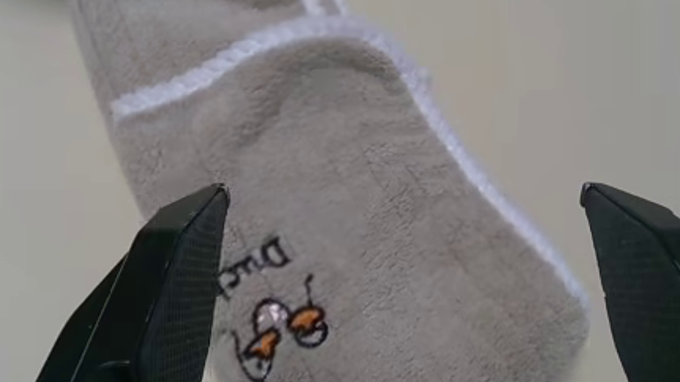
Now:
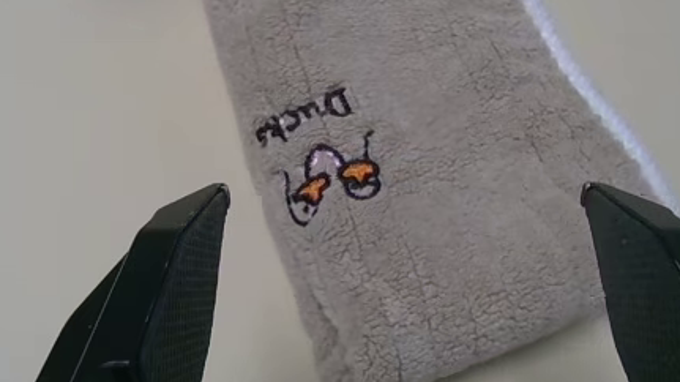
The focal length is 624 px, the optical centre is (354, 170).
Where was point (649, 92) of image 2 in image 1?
[518, 160]
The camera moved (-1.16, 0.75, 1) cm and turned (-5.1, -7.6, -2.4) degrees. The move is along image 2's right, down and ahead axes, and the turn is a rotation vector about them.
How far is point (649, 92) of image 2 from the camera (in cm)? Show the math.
Match in image 1: (518, 160)
Lens distortion: small
Without the rotation = (518, 160) rotated by (5.1, 7.6, 2.4) degrees = (613, 111)
Shift in x = 613 - 649 = -36 px
Pixels from centre = 613 - 354 = 259 px
Depth = (focal length * move right - pixels from centre * move ahead) / shift = (624 * (-1.16) - 259 * 1) / (-36) = (-723.84 - 259) / (-36) = -982.84 / (-36) = 27.3 cm
